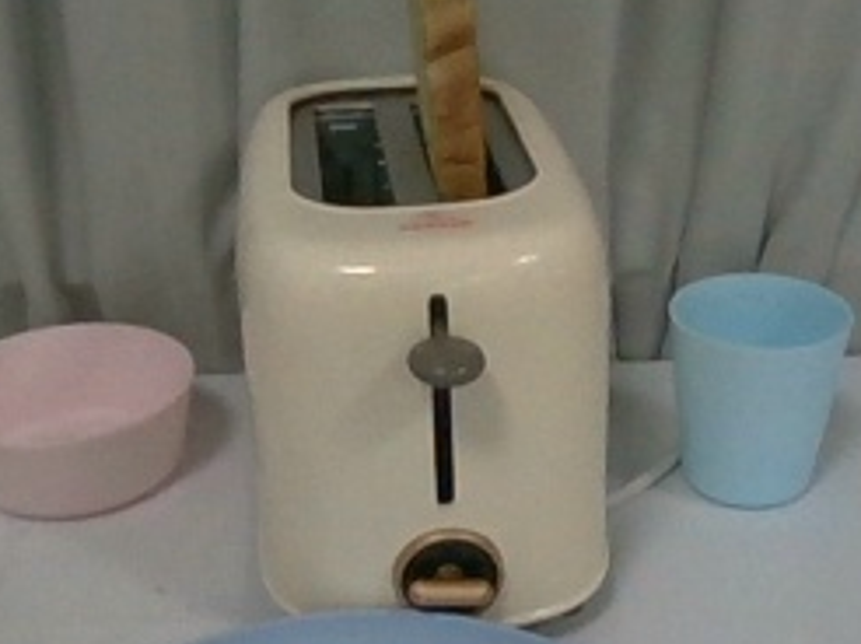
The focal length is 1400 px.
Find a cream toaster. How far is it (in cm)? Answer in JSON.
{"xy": [428, 334], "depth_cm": 46.5}
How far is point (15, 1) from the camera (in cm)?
61.6
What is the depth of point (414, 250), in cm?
46.4
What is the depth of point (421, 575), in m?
0.506
